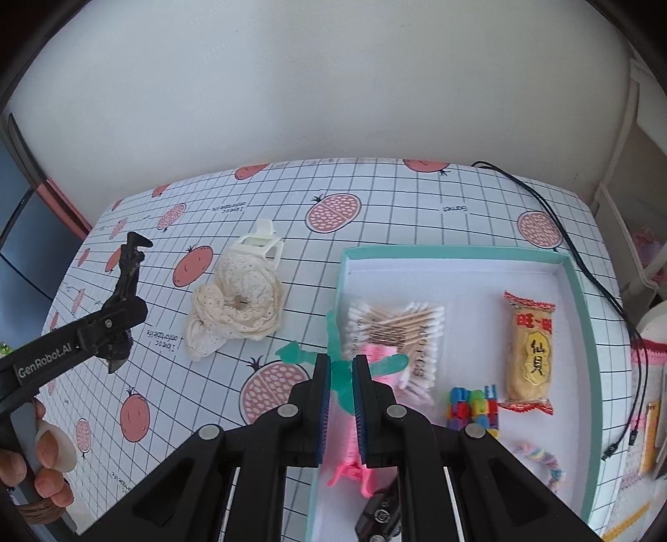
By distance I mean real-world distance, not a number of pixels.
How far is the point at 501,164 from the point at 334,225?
1.064 ft

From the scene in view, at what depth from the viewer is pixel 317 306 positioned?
237mm

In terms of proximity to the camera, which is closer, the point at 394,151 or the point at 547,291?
the point at 547,291

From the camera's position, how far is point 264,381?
0.21 metres

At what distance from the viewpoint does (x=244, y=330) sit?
0.701ft

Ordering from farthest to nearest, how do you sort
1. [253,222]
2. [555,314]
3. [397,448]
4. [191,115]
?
[191,115] > [253,222] > [555,314] > [397,448]

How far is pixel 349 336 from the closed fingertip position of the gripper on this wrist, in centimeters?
5.3

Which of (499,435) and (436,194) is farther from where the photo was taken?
(436,194)

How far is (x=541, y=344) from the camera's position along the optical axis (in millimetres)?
146

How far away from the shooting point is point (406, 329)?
0.18 m

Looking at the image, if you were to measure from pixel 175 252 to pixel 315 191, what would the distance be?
0.23 metres

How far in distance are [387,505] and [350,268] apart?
0.634 feet

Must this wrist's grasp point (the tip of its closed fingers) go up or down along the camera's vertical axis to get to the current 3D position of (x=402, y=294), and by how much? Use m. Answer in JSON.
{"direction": "up", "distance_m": 0.035}

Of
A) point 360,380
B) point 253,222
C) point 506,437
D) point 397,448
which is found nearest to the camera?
point 397,448

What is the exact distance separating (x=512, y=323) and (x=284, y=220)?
0.27 meters

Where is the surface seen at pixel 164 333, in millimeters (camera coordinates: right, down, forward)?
(-210, 50, 260)

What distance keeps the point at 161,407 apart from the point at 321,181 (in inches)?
13.75

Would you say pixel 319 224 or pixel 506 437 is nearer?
pixel 506 437

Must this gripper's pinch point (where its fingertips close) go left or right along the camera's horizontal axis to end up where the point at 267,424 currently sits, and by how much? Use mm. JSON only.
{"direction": "left", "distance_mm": 22}

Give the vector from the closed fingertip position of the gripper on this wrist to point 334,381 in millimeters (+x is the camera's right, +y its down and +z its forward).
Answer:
(-2, 11, 2)

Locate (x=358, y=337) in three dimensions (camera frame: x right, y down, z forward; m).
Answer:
(0.016, 0.031, 0.178)

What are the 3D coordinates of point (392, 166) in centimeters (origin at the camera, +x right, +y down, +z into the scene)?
(7.8, -17.7, 32.1)

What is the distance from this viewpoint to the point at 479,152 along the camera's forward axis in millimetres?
334

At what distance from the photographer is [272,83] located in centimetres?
32.0

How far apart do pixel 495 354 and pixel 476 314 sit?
0.04m

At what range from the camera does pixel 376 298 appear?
22.0 centimetres

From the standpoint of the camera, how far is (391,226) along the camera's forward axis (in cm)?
26.8
